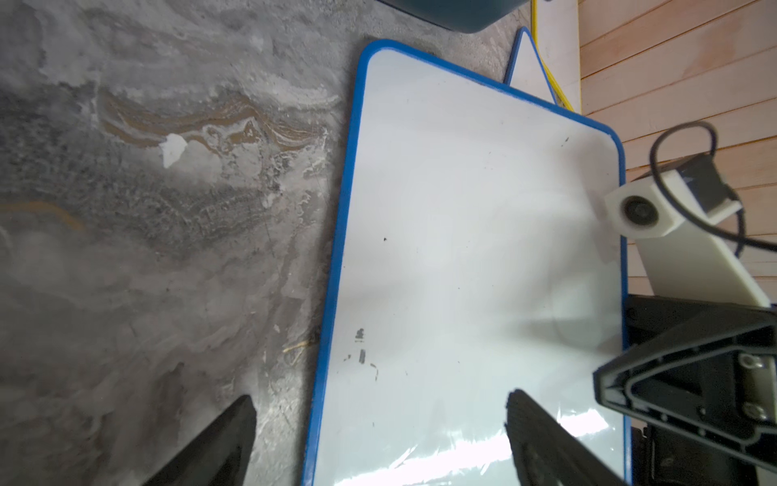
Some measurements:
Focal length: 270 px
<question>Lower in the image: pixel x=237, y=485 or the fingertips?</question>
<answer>pixel x=237, y=485</answer>
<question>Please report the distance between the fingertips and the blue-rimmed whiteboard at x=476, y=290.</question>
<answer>about 9.5 centimetres</answer>
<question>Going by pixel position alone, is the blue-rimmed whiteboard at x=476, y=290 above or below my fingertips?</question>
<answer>above</answer>
